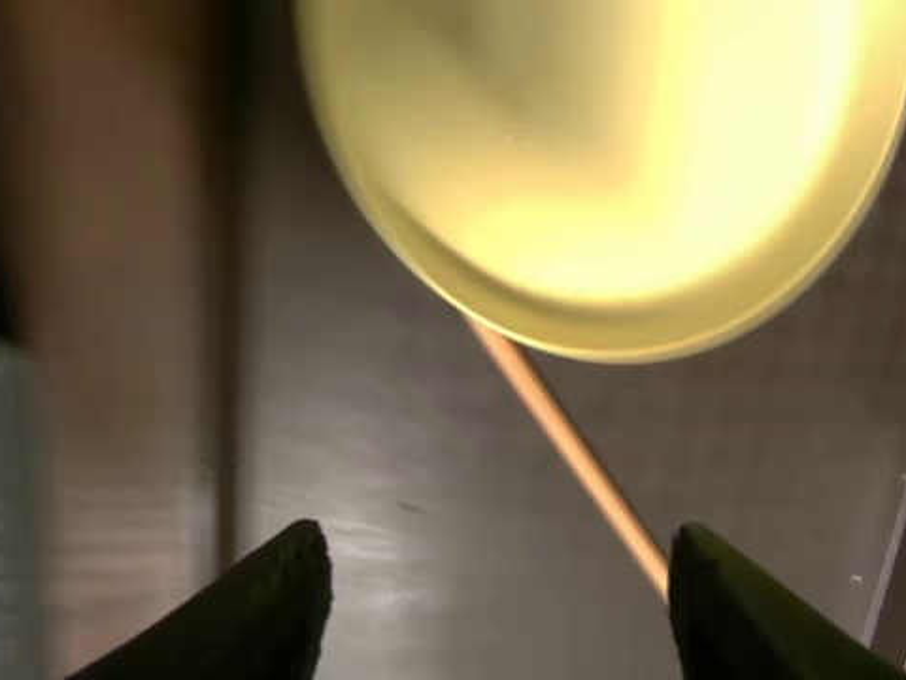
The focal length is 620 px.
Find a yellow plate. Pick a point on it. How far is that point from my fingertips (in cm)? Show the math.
Where the fingertips would meet: pixel (486, 558), depth: about 9.5 cm
Yellow plate: pixel (610, 157), depth: about 19.5 cm
Forward = object depth - fingertip depth = 19.5 - 9.5 = 10.0 cm
Right of the fingertips: about 3.9 cm
Down from the fingertips: about -9.2 cm
Total distance = sqrt(forward^2 + right^2 + down^2) = sqrt(10.0^2 + 3.9^2 + (-9.2)^2) = 14.1 cm
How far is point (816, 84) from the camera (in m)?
0.209
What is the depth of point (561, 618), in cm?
23.9
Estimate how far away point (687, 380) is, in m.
0.227
